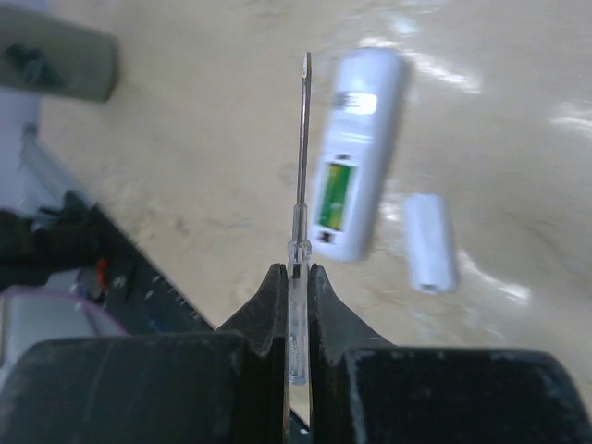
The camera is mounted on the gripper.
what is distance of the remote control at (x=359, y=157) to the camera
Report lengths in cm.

roughly 23 cm

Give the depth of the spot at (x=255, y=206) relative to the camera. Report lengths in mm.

roughly 320 mm

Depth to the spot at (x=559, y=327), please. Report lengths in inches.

roughly 8 in

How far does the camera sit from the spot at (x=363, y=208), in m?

roughly 0.24 m

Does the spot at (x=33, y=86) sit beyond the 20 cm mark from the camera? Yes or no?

yes

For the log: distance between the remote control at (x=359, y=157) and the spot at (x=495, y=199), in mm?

roughly 83 mm

